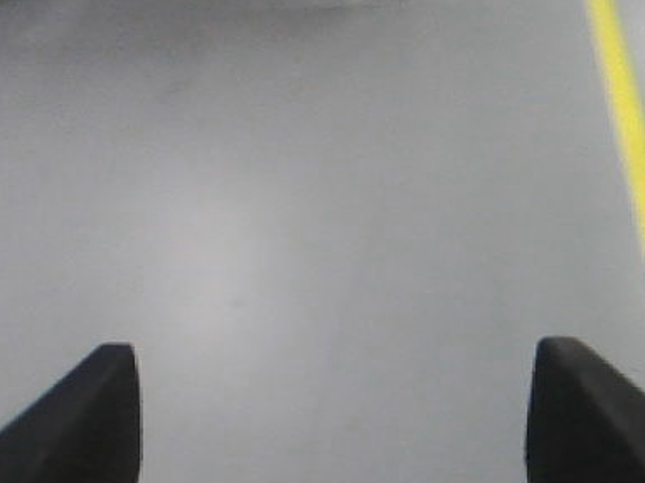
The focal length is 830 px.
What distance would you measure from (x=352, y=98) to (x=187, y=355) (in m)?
0.782

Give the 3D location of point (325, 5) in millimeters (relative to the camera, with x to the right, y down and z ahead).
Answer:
(9, -659, 2288)

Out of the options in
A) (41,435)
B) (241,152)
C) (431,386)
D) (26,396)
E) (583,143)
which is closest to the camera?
(41,435)

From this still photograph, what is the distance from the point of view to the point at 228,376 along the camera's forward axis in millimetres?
1437

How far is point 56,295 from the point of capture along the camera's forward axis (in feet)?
5.369

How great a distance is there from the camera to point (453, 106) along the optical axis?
186.8cm

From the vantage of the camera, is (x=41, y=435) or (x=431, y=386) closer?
(x=41, y=435)

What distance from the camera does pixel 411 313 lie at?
1.471 m

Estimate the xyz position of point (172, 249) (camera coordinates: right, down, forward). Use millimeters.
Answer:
(-300, 16, 1679)

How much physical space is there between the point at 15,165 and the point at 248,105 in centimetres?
55.8

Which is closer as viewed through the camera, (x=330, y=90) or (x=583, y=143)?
(x=583, y=143)

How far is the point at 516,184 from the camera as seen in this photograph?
1.659 meters

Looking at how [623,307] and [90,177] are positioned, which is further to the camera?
[90,177]

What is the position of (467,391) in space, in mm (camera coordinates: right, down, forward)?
(231, 238, 1343)

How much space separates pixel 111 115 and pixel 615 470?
2.062 meters

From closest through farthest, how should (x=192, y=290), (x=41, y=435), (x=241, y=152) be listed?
(x=41, y=435) < (x=192, y=290) < (x=241, y=152)

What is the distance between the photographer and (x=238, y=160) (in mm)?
1850

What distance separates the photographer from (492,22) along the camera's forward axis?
209.5 cm

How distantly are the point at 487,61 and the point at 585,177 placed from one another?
0.468 meters

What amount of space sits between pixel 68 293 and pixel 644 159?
1.166m

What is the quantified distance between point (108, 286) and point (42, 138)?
1.892 feet

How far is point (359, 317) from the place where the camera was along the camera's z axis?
4.867ft

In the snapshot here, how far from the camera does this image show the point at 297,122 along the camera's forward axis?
192.2cm
